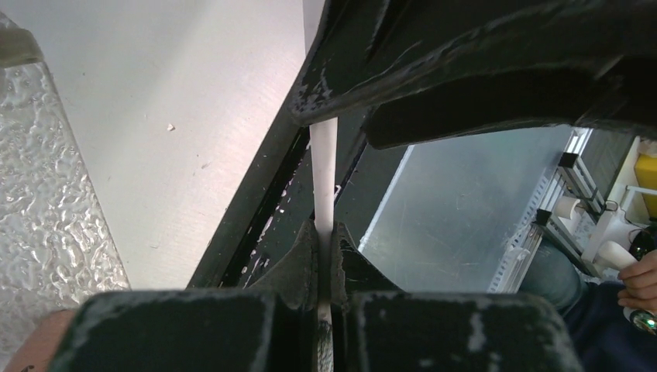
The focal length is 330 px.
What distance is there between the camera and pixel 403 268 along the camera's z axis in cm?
43.9

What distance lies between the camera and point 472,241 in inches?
20.51

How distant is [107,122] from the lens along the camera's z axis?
227mm

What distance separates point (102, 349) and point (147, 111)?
24.7 cm

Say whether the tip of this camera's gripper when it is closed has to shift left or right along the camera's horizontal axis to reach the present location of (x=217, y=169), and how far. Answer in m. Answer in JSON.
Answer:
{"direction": "left", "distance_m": 0.093}

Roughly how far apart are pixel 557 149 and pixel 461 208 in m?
0.289

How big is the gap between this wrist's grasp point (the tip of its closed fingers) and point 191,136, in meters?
0.164

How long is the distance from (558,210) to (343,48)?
0.735 meters

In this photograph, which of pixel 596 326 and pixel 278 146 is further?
pixel 596 326

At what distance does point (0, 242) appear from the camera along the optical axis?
21.1 cm

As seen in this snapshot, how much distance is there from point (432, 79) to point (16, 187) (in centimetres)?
25.8

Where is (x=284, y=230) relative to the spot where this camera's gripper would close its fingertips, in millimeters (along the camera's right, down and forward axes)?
(-43, 24, 176)

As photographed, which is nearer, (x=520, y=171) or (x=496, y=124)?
(x=496, y=124)

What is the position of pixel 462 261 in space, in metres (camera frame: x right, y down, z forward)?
(0.208, 0.116, 0.519)

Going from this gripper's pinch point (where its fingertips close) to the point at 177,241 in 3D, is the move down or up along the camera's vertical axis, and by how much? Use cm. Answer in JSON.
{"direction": "down", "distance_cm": 2.7}

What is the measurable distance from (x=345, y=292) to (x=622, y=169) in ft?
15.470

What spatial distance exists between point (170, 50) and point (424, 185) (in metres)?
0.316

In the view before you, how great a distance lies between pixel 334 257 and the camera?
10.0cm

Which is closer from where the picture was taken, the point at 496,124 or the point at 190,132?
the point at 496,124

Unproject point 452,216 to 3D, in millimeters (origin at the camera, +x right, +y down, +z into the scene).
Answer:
(174, 42, 474)

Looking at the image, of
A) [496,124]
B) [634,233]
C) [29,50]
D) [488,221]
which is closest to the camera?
[496,124]

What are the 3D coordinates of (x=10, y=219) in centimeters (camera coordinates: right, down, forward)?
(-20.4, 2.1, 21.1)

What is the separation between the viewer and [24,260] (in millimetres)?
219

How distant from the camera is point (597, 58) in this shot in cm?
6.1

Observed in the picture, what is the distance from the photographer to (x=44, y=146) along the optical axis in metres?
0.211

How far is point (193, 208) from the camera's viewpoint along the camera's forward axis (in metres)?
0.274

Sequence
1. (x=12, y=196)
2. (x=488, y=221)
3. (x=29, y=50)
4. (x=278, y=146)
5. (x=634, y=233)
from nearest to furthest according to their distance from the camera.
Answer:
(x=29, y=50), (x=12, y=196), (x=278, y=146), (x=488, y=221), (x=634, y=233)
